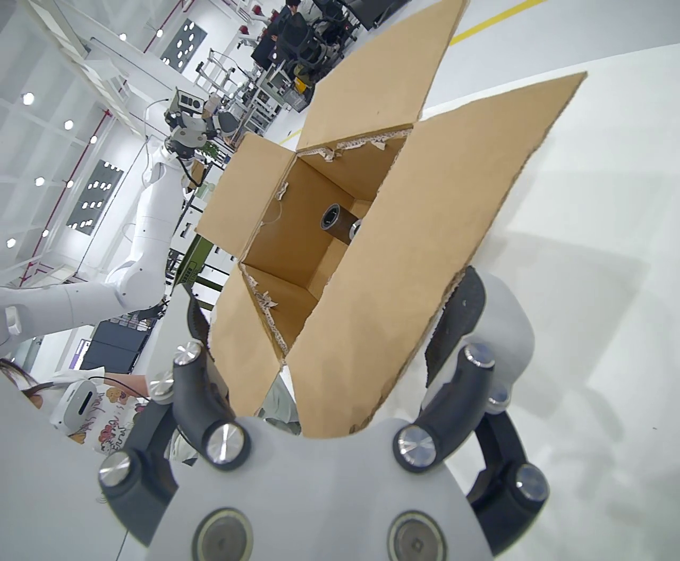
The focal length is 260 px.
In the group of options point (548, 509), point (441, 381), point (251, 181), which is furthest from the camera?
point (251, 181)

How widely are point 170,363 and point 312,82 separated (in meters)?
4.827

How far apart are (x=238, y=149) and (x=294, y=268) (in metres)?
0.257

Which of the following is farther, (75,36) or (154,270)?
(75,36)

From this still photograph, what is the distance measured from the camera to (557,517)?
15.4 cm

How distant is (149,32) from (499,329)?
25.769 ft

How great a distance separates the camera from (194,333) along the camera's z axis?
0.296 feet

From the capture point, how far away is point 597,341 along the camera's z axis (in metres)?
0.178

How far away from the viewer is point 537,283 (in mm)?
227

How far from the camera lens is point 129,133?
543.2 cm

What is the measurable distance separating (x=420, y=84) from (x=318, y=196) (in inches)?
12.28

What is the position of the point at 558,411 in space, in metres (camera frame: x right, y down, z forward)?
(0.177, 0.111, 0.180)

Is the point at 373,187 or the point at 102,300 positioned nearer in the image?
the point at 373,187

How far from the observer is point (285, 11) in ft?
10.958

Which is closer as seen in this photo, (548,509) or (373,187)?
(548,509)

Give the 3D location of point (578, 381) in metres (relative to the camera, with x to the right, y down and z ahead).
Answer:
(0.191, 0.086, 0.178)

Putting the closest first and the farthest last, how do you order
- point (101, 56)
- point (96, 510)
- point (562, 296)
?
1. point (562, 296)
2. point (96, 510)
3. point (101, 56)

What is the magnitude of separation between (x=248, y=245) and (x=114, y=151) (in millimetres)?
7136

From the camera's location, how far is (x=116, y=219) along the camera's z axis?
16.650ft

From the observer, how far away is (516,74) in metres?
1.142

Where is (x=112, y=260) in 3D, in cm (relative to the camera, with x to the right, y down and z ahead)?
(-454.5, -19.1, 507.2)

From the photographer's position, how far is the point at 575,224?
0.714 ft
